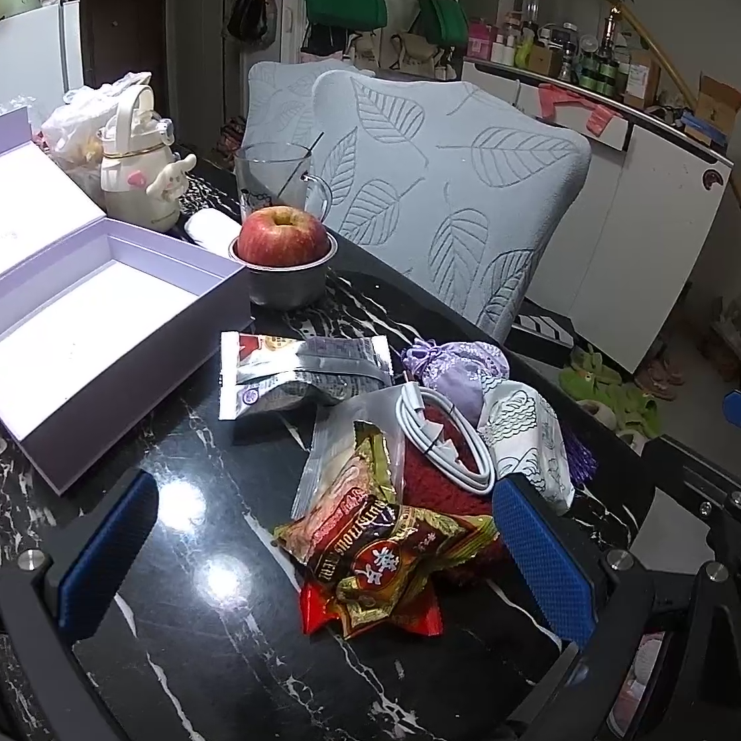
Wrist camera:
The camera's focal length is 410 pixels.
(1) How wide does the hand have to open to take the apple in cm?
Solution: Approx. 7.6 cm.
(2) What depth would a depth sensor at the camera report for the apple in cm?
Solution: Approx. 32.2 cm.
(3) Which sits further from the lens, the metal bowl or the patterned packet near (266, 374)?
Solution: The metal bowl.
(4) What depth would a depth sensor at the camera report for the lilac box in cm?
Solution: Approx. 35.2 cm.
